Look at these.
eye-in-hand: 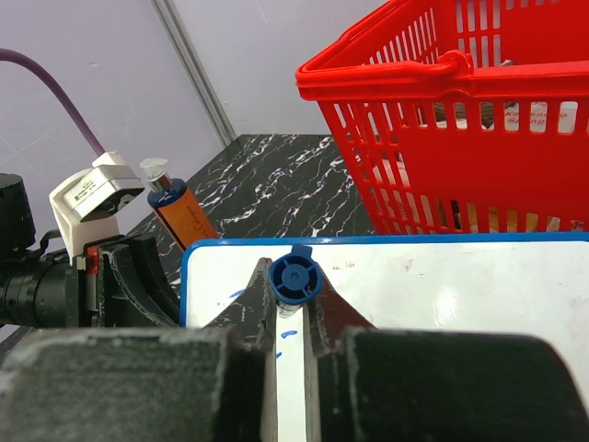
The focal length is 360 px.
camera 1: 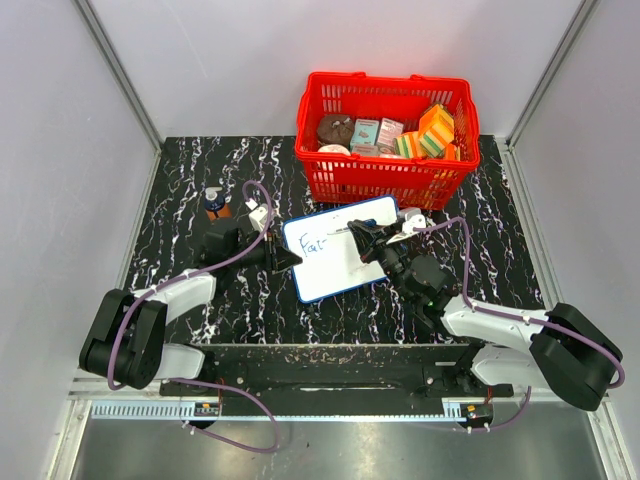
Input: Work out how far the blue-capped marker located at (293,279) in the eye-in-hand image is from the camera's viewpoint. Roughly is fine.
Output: 9 cm
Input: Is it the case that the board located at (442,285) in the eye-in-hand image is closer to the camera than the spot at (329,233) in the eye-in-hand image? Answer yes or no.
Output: Yes
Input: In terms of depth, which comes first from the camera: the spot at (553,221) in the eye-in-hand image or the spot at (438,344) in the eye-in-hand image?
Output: The spot at (438,344) in the eye-in-hand image
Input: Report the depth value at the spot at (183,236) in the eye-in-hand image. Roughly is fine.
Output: 49 cm
